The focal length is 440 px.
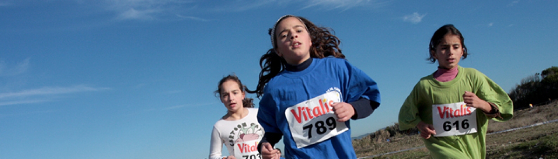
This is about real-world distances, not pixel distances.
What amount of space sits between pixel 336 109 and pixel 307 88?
34cm

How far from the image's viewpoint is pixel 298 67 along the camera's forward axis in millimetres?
3248

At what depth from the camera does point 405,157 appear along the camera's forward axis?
29.9ft

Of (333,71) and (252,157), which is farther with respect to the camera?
(252,157)

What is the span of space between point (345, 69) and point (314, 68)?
0.76ft

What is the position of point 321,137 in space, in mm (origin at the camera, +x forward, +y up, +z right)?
(3020, -399, 292)

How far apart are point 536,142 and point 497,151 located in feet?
1.95

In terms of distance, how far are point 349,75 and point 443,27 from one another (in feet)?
6.61

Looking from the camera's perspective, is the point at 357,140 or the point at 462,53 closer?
the point at 462,53

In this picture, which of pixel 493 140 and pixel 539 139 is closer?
pixel 539 139

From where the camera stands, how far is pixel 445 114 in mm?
4422

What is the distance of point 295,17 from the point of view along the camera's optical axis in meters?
3.51

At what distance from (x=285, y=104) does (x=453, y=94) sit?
2159 mm

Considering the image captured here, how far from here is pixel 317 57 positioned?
3754 mm

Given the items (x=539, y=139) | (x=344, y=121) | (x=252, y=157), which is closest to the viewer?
(x=344, y=121)

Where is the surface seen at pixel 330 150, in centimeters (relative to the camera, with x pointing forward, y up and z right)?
(300, -49, 36)

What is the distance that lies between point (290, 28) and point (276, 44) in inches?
13.7

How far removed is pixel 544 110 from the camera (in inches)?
582

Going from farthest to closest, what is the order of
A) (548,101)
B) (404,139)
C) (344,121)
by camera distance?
(548,101), (404,139), (344,121)

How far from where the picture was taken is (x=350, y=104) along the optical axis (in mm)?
2977

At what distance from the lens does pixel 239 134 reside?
5852 mm

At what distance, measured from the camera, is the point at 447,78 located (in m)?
4.58

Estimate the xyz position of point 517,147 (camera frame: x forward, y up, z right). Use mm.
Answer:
(7098, -1110, 3885)
